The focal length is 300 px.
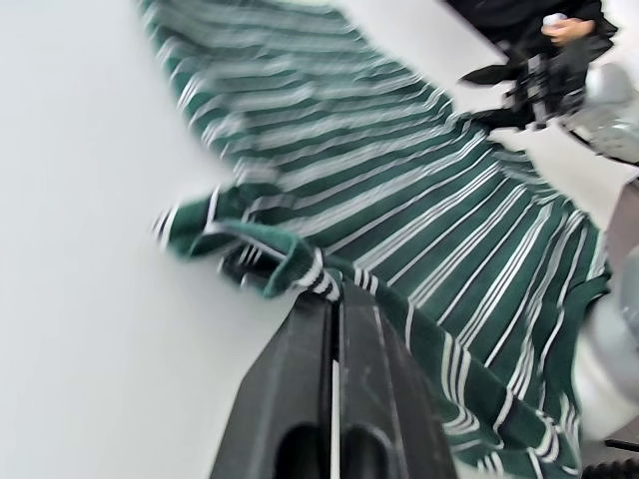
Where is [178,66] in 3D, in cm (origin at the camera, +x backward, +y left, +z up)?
(-18.8, 9.2, 12.0)

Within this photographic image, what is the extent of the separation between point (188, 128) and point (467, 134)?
0.959 ft

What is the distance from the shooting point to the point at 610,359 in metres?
0.233

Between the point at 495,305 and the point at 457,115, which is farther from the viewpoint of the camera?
the point at 457,115

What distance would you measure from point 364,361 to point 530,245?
1.064ft

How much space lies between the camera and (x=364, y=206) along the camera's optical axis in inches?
8.83

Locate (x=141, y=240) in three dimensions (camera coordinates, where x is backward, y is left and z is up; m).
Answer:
(-0.137, 0.084, 0.008)

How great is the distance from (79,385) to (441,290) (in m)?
0.214

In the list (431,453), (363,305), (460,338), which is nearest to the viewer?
(431,453)

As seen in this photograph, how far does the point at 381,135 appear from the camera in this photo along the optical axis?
281mm

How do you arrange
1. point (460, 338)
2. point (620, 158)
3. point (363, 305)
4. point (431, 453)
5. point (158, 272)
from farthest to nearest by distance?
point (620, 158) > point (460, 338) > point (158, 272) > point (363, 305) > point (431, 453)

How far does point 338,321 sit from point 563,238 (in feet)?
1.226

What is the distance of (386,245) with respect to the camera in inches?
8.75

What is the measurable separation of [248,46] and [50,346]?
0.247 m

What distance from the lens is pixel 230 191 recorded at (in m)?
0.166

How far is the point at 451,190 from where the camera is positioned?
289 millimetres

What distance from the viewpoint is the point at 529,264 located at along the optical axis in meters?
0.295

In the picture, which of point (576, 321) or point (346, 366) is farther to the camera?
point (576, 321)

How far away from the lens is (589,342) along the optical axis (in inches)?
9.61

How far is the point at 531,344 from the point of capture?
0.241m

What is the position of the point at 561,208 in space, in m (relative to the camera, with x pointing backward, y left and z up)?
(-0.367, -0.285, 0.062)

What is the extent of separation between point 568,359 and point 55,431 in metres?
0.317

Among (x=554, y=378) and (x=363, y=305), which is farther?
(x=554, y=378)
